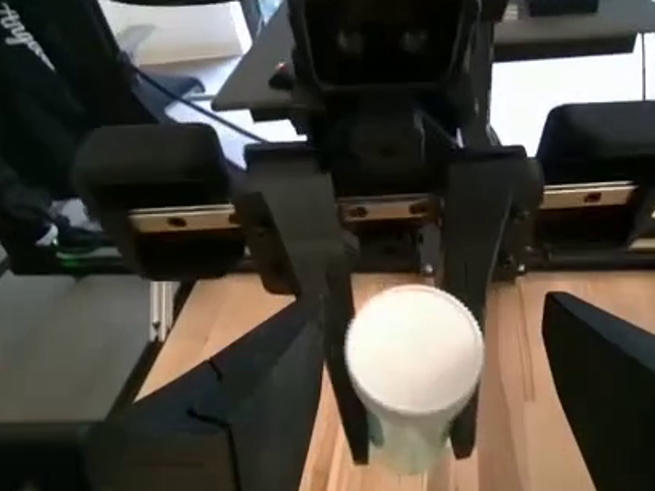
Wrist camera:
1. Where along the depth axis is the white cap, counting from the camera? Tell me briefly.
The camera sees the white cap at a depth of 3.7 inches.
